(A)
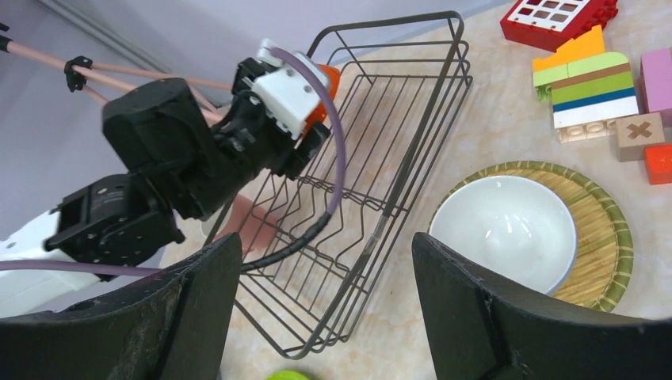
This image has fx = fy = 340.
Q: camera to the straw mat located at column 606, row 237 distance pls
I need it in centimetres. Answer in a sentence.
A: The straw mat located at column 606, row 237 has a depth from the camera of 28.8 cm.
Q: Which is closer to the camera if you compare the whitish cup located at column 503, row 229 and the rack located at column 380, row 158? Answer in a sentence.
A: Between the whitish cup located at column 503, row 229 and the rack located at column 380, row 158, the one that comes first in depth is the whitish cup.
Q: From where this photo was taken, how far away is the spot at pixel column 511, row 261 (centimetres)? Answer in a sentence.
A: Measured from the camera, the spot at pixel column 511, row 261 is 33.8 cm away.
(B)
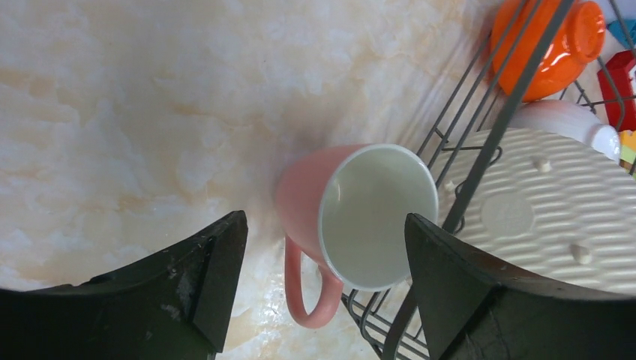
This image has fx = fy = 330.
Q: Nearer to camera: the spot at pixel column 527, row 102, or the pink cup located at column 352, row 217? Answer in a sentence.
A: Of the spot at pixel column 527, row 102 and the pink cup located at column 352, row 217, the shallower in depth is the pink cup located at column 352, row 217.
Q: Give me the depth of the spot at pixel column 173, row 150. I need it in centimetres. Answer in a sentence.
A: In camera coordinates, the spot at pixel column 173, row 150 has a depth of 22.2 cm.
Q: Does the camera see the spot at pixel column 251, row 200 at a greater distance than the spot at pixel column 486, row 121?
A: No.
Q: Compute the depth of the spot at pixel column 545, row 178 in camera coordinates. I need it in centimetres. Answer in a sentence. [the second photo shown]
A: The camera is separated from the spot at pixel column 545, row 178 by 23.8 cm.
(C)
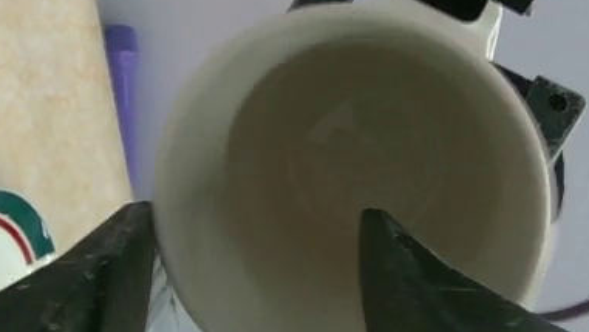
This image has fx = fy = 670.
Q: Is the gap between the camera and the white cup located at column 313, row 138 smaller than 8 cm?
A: No.
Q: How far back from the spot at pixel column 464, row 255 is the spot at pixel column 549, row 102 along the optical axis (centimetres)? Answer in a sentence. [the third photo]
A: The distance from the camera to the spot at pixel column 549, row 102 exceeds that to the spot at pixel column 464, row 255 by 11.9 cm.
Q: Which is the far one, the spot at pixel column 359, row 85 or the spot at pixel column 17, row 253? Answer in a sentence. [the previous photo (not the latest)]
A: Between the spot at pixel column 359, row 85 and the spot at pixel column 17, row 253, the object deeper in the scene is the spot at pixel column 359, row 85.
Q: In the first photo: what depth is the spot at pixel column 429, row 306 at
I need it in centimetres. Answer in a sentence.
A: The spot at pixel column 429, row 306 has a depth from the camera of 12.2 cm.
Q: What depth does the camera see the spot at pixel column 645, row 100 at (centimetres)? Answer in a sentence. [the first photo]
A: The spot at pixel column 645, row 100 has a depth from the camera of 31.3 cm.
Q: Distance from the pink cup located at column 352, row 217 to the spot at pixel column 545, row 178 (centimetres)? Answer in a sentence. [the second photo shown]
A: The real-world distance between the spot at pixel column 545, row 178 and the pink cup located at column 352, row 217 is approximately 14.6 cm.
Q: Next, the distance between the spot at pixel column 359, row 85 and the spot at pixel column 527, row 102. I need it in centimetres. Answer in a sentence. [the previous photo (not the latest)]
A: Between the spot at pixel column 359, row 85 and the spot at pixel column 527, row 102, the distance is 19.5 cm.
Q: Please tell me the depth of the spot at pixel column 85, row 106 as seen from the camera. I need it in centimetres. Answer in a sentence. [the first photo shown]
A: The scene depth at the spot at pixel column 85, row 106 is 73.9 cm.
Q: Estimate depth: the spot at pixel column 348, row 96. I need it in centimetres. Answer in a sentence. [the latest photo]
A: The photo places the spot at pixel column 348, row 96 at a depth of 16.5 cm.
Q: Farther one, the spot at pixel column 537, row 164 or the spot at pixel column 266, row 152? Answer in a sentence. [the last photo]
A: Looking at the spot at pixel column 537, row 164 and the spot at pixel column 266, row 152, the one further back is the spot at pixel column 266, row 152.
